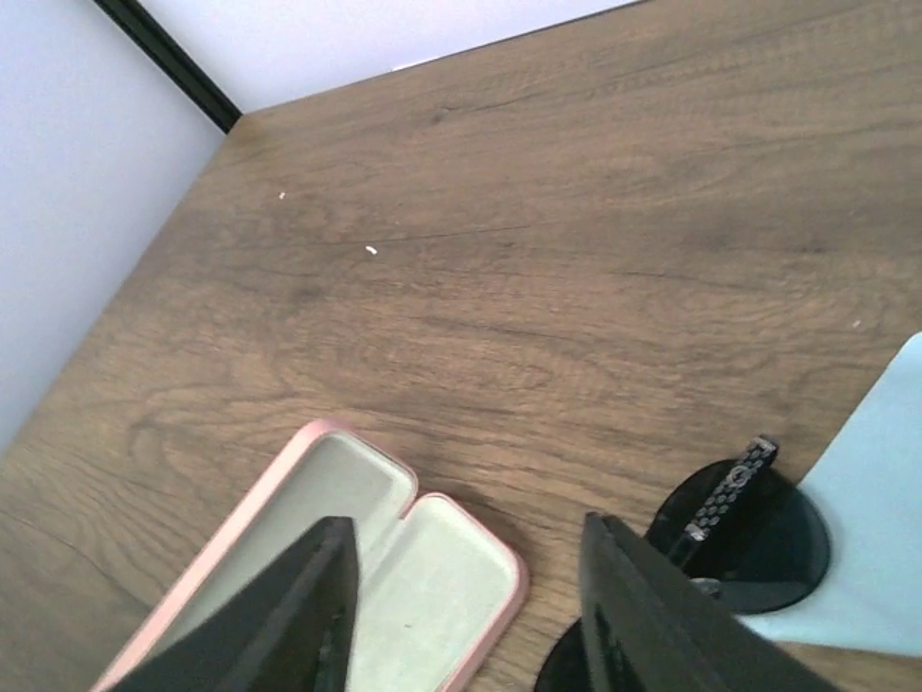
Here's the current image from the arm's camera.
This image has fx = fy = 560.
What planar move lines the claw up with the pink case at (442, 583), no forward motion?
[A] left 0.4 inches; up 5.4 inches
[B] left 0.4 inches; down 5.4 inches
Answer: B
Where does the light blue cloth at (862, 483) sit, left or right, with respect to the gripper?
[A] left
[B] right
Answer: B
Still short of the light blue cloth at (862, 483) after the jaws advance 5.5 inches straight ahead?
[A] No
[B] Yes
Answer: A
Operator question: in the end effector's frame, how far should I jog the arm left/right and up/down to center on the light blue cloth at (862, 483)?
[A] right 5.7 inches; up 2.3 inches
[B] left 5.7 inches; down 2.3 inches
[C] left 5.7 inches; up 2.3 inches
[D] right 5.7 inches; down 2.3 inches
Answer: D
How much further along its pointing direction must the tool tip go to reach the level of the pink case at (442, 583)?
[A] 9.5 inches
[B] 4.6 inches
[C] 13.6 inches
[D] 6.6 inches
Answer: B
